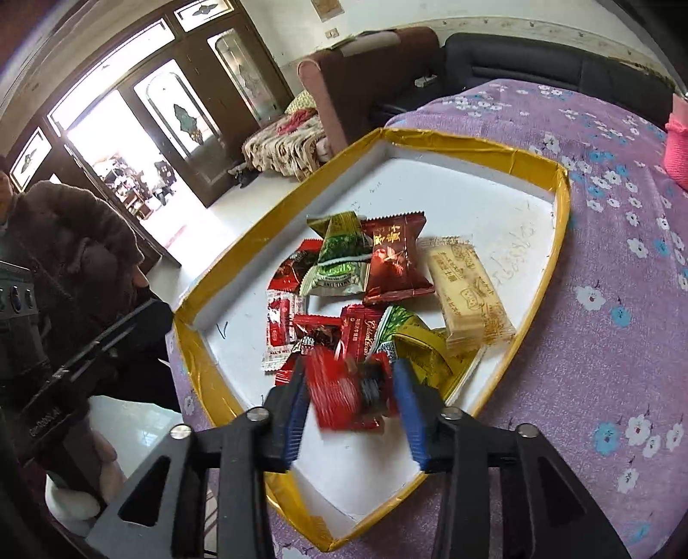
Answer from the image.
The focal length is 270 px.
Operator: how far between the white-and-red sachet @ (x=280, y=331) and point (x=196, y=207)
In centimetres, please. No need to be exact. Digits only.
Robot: 330
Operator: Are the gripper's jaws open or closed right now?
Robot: The jaws are open, with a clear gap between their blue tips.
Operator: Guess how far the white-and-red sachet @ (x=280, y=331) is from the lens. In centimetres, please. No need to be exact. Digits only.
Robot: 19
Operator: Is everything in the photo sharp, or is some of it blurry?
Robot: Most of the scene is fairly clear, but a red item near the gripper tips is smeared by motion blur.
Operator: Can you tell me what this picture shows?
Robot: A gripper reaches over a shallow white box with yellow-taped edges that holds assorted wrapped snacks, set on a purple floral cloth in a room with sofas and an open door.
